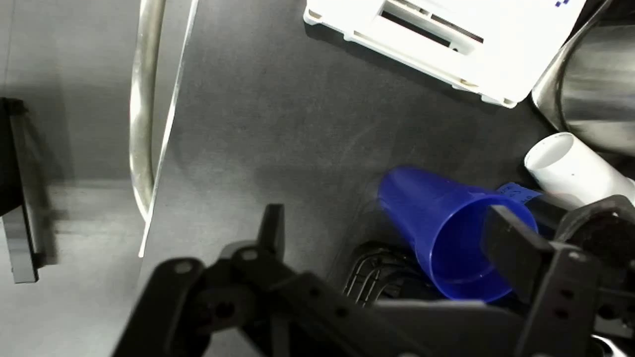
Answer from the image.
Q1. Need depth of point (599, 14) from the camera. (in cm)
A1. 35.7 cm.

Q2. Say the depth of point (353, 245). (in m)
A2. 0.419 m.

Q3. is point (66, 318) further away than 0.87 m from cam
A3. Yes.

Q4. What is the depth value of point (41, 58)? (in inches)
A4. 43.9 in.

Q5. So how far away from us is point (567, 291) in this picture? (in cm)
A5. 9.2 cm.

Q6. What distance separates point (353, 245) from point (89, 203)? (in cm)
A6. 118.0 cm.

